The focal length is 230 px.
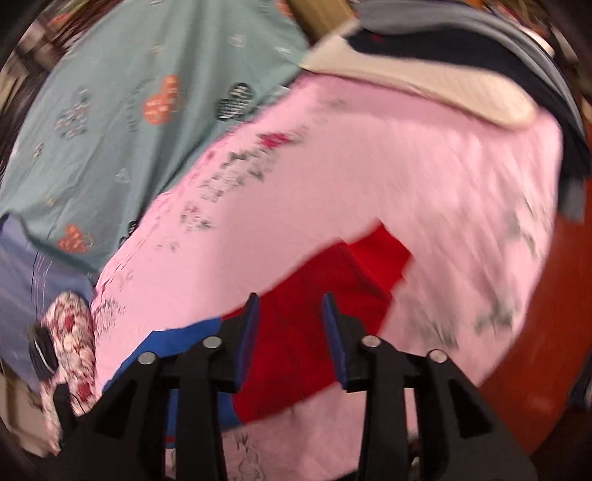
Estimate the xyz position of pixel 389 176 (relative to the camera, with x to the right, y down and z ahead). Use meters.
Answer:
(0.129, -0.088, 0.279)

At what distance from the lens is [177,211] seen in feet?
1.803

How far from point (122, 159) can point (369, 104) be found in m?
0.701

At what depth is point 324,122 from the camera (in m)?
0.455

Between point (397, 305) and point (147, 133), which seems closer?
point (397, 305)

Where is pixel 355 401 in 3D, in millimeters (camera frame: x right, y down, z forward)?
(51, 131, 149)

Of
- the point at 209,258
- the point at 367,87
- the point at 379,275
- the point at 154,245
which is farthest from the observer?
the point at 154,245

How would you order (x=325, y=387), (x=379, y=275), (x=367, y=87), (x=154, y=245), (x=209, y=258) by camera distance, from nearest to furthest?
(x=325, y=387), (x=379, y=275), (x=209, y=258), (x=367, y=87), (x=154, y=245)

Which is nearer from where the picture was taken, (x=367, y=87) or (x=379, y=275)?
(x=379, y=275)

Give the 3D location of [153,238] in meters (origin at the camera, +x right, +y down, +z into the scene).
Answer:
(-0.398, -0.012, 0.563)

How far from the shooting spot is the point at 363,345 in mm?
76

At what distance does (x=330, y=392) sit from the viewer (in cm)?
16.6

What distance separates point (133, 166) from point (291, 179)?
533 mm

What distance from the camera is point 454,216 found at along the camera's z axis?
0.198 meters

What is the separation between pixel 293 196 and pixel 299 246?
101 millimetres

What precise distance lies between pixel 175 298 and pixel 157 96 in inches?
22.15

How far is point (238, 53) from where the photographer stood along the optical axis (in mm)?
516

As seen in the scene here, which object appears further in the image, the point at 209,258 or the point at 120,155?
the point at 120,155

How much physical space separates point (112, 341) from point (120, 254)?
30.5 centimetres

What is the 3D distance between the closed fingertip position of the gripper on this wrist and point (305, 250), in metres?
0.156

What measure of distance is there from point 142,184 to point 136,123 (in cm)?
19.8

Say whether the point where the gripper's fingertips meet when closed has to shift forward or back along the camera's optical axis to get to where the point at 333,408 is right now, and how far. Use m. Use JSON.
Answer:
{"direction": "forward", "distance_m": 0.024}

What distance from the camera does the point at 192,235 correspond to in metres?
0.455

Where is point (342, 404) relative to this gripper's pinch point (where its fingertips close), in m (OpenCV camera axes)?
(0.040, 0.099, 0.023)

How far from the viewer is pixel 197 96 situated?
1.772 ft

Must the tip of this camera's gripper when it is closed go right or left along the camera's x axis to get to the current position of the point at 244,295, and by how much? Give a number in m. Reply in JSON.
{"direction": "left", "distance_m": 0.065}

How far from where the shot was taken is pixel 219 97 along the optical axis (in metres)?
0.582
